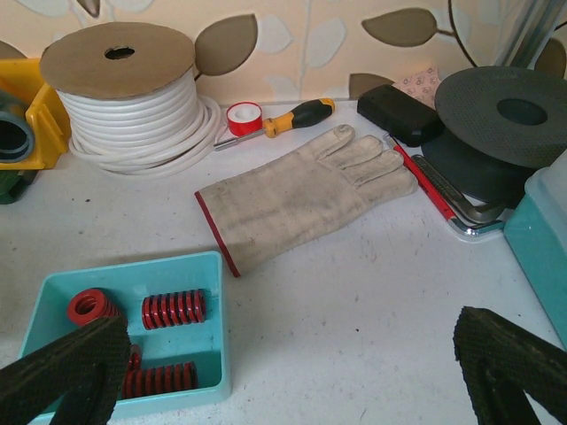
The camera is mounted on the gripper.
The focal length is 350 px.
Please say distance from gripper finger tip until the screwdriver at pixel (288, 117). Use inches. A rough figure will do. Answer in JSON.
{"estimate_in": 16}
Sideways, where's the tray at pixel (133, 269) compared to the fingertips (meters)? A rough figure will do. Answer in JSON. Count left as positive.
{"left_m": 0.13}
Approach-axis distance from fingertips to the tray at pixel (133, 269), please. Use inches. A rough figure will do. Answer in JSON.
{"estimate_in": 6}
